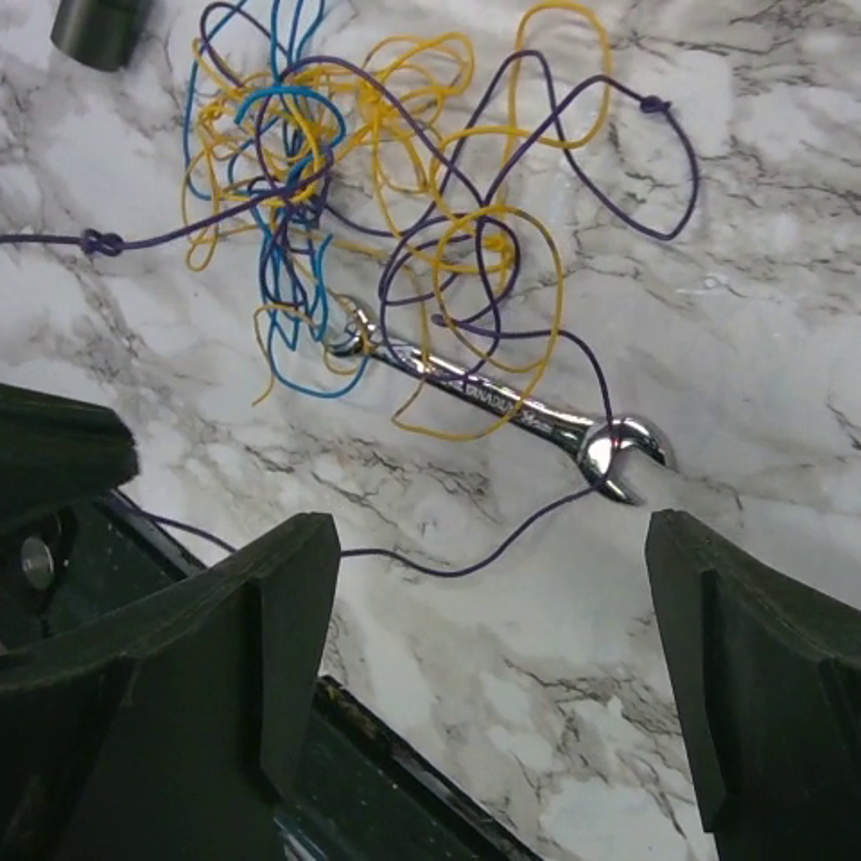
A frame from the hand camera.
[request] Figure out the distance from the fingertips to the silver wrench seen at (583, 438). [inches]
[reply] 3.7 in.
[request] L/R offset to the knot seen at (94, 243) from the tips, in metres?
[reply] 0.207 m left.
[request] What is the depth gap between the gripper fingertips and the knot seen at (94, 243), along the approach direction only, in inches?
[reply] 8.7 in.
